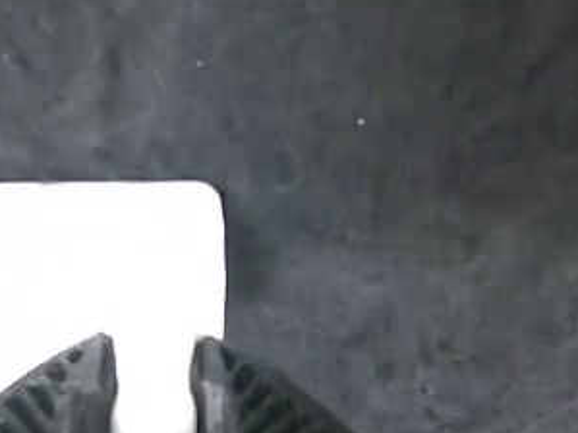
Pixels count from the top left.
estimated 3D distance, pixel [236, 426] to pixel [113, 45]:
53 mm
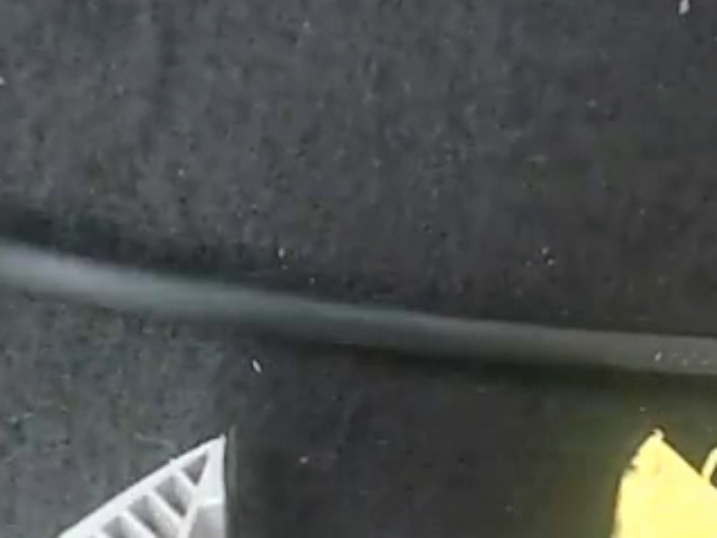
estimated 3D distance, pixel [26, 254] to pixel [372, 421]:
48 mm
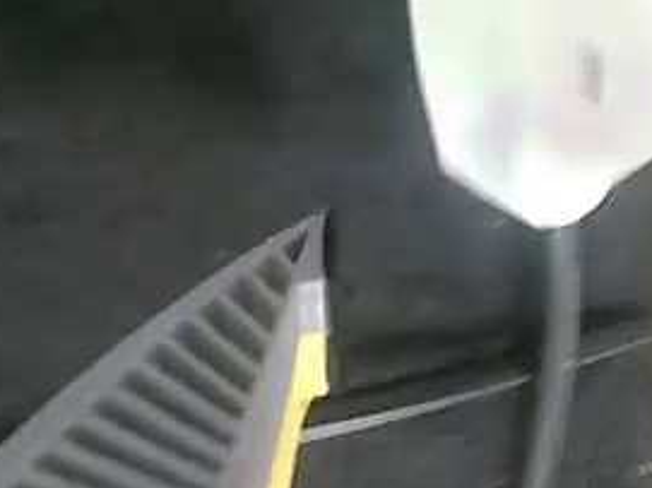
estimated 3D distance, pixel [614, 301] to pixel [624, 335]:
7 mm
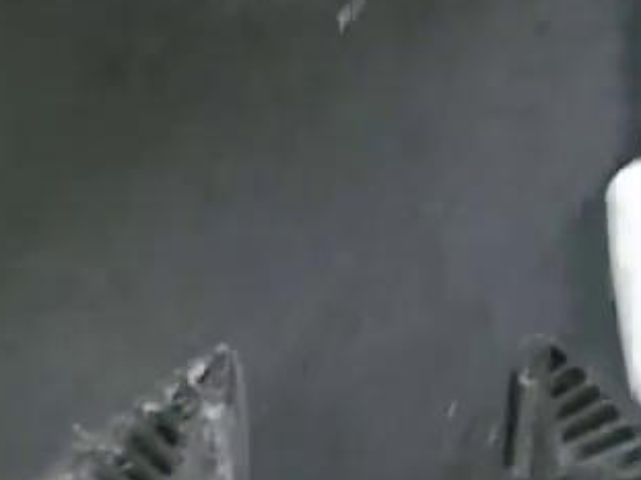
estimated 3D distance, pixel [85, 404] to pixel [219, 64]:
70 mm
